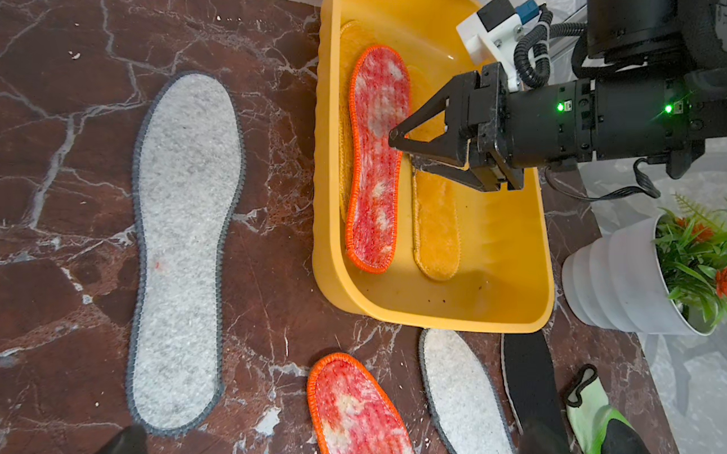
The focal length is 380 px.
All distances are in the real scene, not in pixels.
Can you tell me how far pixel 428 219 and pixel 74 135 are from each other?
313mm

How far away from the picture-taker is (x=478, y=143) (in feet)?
0.918

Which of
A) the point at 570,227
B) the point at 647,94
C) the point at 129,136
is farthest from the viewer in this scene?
the point at 570,227

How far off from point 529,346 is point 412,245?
0.181m

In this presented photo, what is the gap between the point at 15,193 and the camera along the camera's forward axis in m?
0.225

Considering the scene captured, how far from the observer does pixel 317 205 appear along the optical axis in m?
0.311

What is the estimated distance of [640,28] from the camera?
244 millimetres

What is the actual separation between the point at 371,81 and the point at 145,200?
0.246 m

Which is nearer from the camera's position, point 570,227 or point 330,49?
point 330,49

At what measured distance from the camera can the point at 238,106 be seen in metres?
0.332

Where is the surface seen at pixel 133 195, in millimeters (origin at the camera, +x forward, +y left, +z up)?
(261, 166, 21)

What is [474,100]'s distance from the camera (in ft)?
0.948

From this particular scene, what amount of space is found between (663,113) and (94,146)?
0.377m

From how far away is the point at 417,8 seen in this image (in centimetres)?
44.5

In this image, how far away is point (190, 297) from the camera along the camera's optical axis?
0.260 meters

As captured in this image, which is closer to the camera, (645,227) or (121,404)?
(121,404)

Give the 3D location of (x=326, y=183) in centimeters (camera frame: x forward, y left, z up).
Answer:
(28.1, 2.8, 3.0)

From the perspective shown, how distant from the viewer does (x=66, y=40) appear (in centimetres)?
26.8

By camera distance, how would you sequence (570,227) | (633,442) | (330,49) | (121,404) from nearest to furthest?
(121,404) → (330,49) → (633,442) → (570,227)

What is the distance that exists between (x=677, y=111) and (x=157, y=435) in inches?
14.64

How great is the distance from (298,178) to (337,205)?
0.088 meters

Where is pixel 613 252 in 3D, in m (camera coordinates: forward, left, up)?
(0.462, -0.288, -0.028)

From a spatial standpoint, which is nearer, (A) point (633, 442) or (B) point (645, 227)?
(B) point (645, 227)
